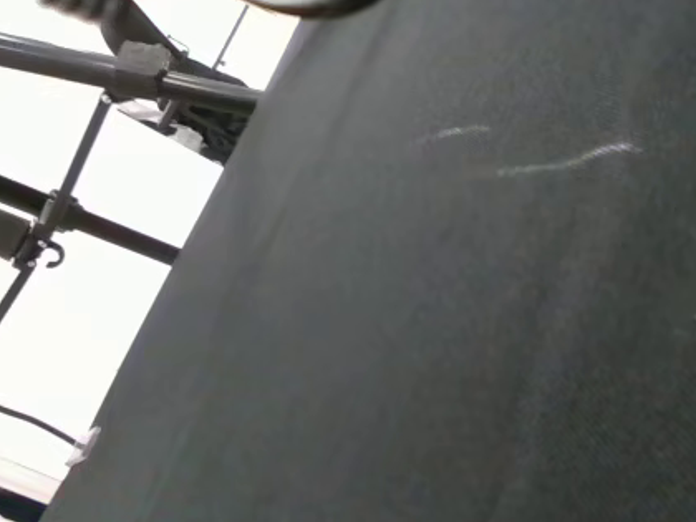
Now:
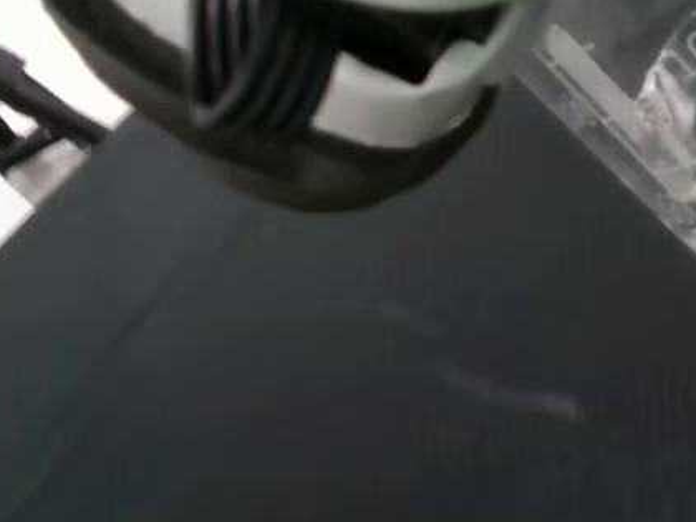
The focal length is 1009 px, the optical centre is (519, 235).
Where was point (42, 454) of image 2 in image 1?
[188, 417]
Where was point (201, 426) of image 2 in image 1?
[294, 338]
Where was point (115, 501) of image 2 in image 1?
[229, 444]
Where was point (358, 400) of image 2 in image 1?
[416, 248]
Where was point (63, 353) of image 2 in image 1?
[212, 312]
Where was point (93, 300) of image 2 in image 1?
[235, 252]
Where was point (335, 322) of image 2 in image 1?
[401, 175]
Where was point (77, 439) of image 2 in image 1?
[211, 392]
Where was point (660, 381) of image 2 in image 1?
out of view
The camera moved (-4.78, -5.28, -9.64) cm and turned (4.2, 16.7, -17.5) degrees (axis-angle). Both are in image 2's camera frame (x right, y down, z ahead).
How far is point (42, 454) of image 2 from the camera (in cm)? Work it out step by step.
In image 1: (188, 417)
Lens distortion: small
Corrected for the turn = (188, 417) rotated by (-4.2, -16.7, 17.5) degrees = (-250, 352)
Shift in x = -250 - 42 = -292 px
Pixels from centre = -250 - 519 = -769 px
Depth = (focal length · move right - pixels from centre · move ahead) / shift = (1009 · (-4.78) - (-769) · (-9.64)) / (-292) = (-4823.02 - 7413.16) / (-292) = -12236.18 / (-292) = 41.9 cm
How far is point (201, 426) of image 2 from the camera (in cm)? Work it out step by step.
In image 1: (294, 338)
Lens distortion: small
Corrected for the turn = (294, 338) rotated by (-4.2, -16.7, 17.5) degrees = (-82, 299)
Shift in x = -82 - 201 = -283 px
Pixels from centre = -82 - 519 = -601 px
Depth = (focal length · move right - pixels from centre · move ahead) / shift = (1009 · (-4.78) - (-601) · (-9.64)) / (-283) = (-4823.02 - 5793.64) / (-283) = -10616.66 / (-283) = 37.5 cm
